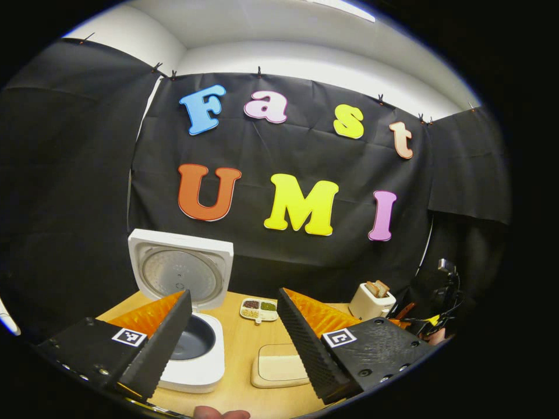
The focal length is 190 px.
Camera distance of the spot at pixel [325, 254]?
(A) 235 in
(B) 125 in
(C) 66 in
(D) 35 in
(D)

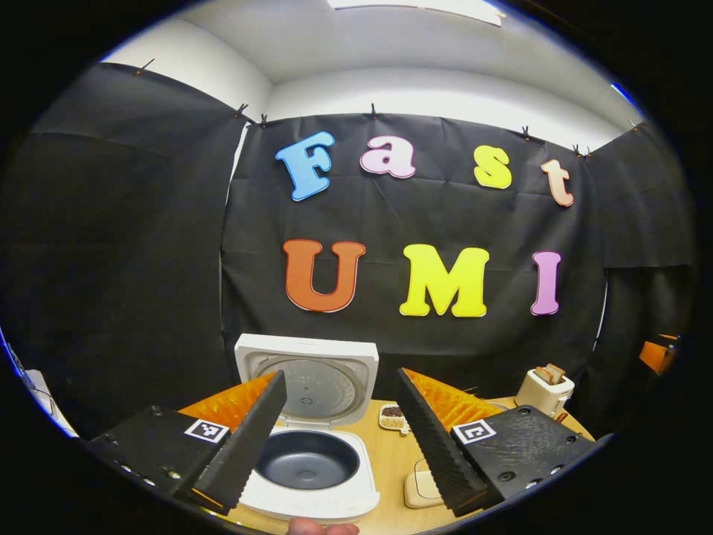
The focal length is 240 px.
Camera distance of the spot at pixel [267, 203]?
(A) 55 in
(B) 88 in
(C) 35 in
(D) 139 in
(C)

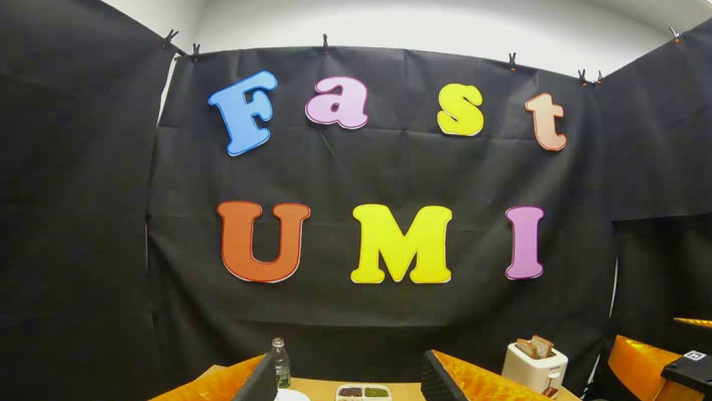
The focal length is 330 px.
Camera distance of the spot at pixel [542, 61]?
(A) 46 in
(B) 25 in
(A)

